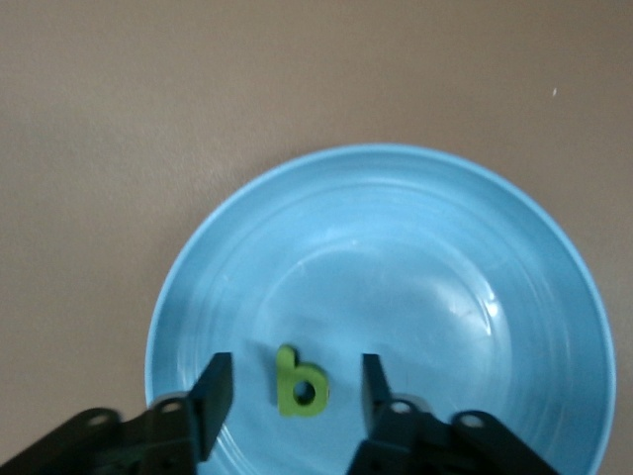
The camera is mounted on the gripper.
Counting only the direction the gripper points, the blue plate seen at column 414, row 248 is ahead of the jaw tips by 0.9 in.
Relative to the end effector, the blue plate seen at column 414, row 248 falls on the right.
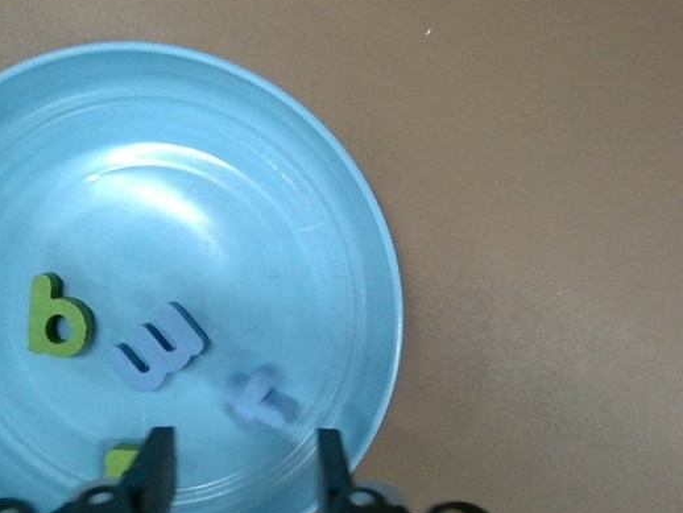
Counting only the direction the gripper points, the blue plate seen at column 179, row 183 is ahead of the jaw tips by 1.8 in.
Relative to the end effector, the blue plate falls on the left.
